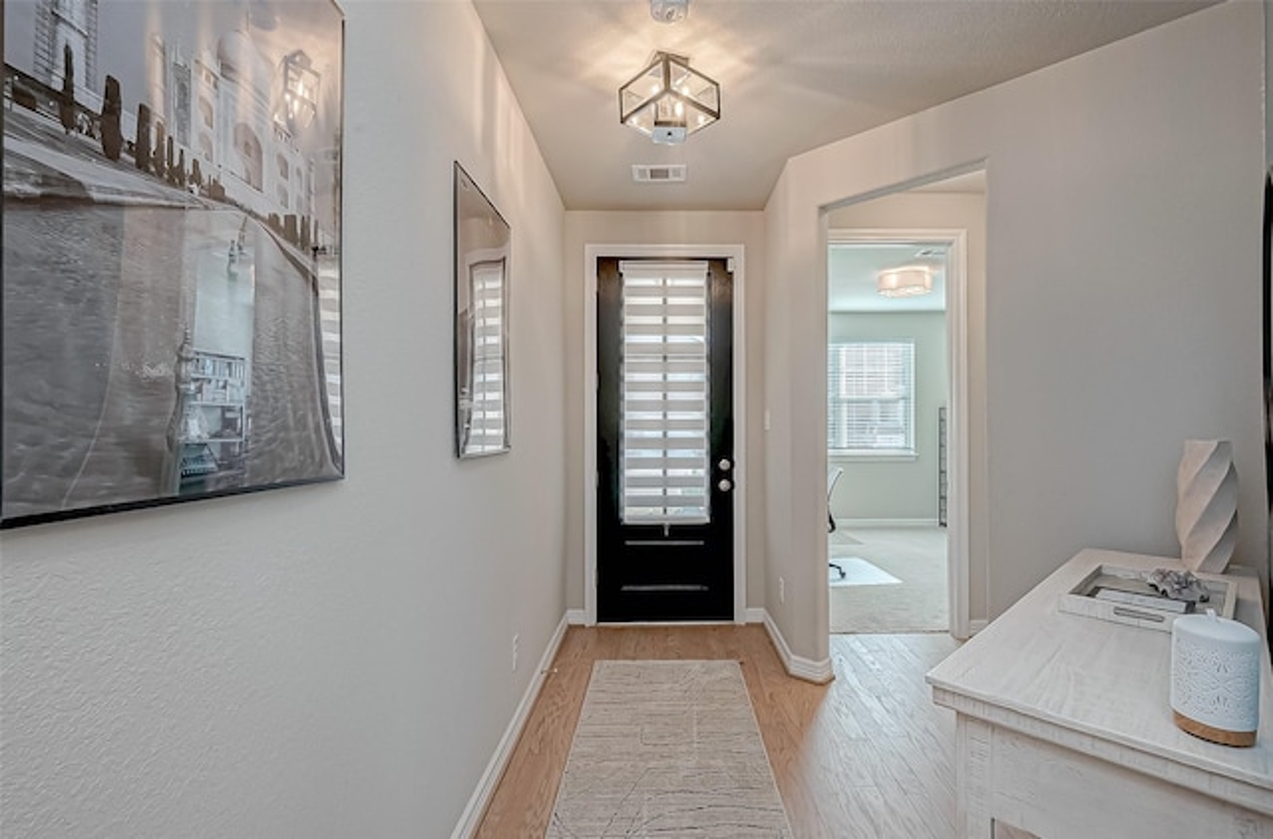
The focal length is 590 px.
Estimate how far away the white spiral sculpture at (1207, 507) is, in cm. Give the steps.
Opposite edges: (1209, 439), (1203, 572)
Actual size ≈ 35.5 cm
Size in pixels = √((1209 − 1203)² + (572 − 439)²) = 133 px
Distance = focal length × actual size / size in pixels = 590 × 35.5 / 133 = 157.5 cm
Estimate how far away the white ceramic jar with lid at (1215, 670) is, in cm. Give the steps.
Opposite edges: (1213, 611), (1213, 743)
Actual size ≈ 17.7 cm
Size in pixels = 743 − 611 = 132 px
Distance = focal length × actual size / size in pixels = 590 × 17.7 / 132 = 79.1 cm
